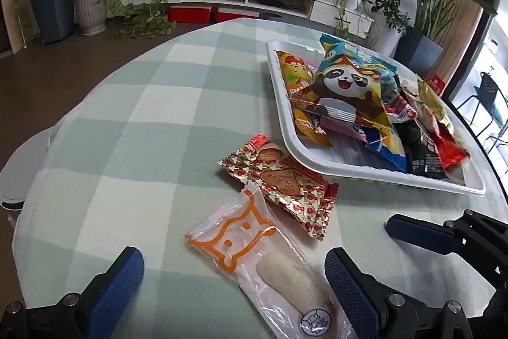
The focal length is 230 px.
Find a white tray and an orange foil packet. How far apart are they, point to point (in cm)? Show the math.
White tray: at (318, 158), depth ≈ 14.6 cm
Orange foil packet: at (289, 184), depth ≈ 15.5 cm
Offset across the image ≈ 2.5 cm
Depth offset = 15.5 − 14.6 = 0.9 cm
Straight-line distance = √(offset across the image² + depth offset²) = √(2.5² + 0.9²) = 2.7 cm
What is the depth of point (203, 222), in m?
0.14
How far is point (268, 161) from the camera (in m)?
0.17
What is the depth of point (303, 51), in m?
0.25
